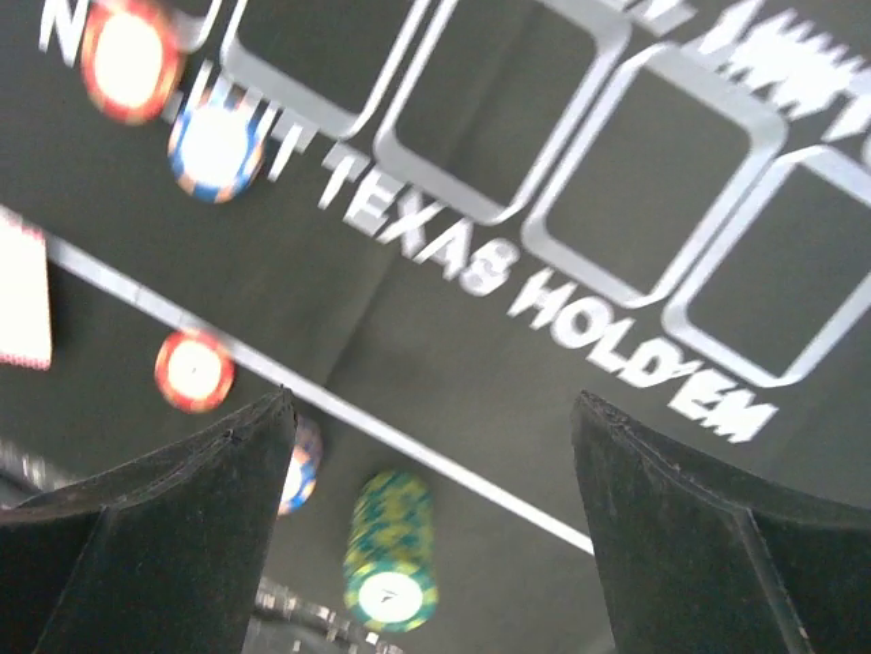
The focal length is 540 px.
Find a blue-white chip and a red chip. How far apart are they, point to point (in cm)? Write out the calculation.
Blue-white chip: pixel (215, 143), depth: about 23.5 cm
Red chip: pixel (131, 57), depth: about 22.0 cm
Offset in the image plane: about 4.3 cm
Depth offset = 23.5 - 22.0 = 1.5 cm
Straight-line distance = sqrt(offset in the image plane^2 + depth offset^2) = sqrt(4.3^2 + 1.5^2) = 4.6 cm
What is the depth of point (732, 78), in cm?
22.0
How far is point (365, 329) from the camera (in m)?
0.269
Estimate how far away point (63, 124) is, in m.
0.252
